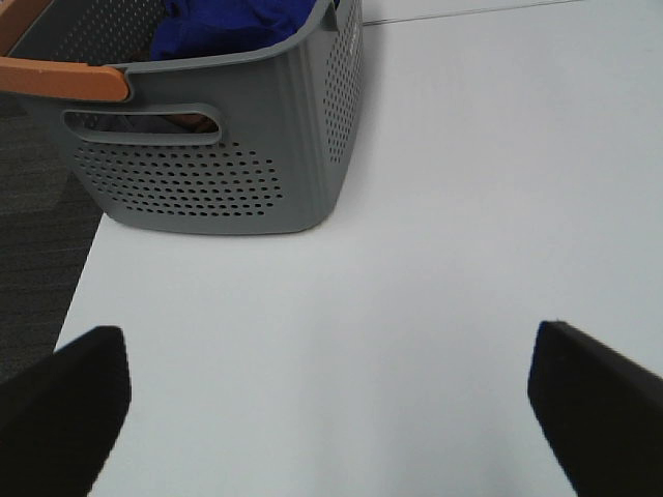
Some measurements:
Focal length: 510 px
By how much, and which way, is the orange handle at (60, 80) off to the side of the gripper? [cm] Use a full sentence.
For the fingers to line up with the orange handle at (60, 80), the hand should shift 17.3 cm to the left.
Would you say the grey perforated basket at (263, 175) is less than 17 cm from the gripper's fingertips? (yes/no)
No.
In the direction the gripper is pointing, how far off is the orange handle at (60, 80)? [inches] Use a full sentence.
In the gripper's forward direction, the gap from the tips to the orange handle at (60, 80) measures 9.9 in.
